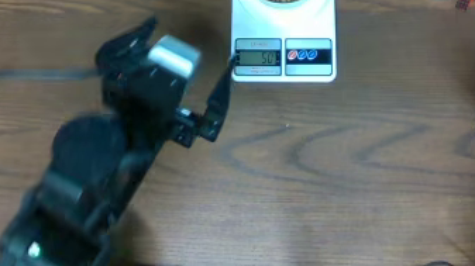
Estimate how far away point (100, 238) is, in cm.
55.0
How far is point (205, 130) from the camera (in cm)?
64.8
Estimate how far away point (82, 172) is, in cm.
49.6
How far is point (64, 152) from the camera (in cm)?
50.3
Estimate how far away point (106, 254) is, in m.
0.553
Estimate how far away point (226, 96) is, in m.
0.623
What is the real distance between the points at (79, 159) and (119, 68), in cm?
12.9
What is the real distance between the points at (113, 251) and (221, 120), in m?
0.155
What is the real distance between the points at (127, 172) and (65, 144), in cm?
6.3
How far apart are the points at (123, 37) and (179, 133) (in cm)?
10.9
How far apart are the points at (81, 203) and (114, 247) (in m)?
0.090
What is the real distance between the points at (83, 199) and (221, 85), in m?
0.186
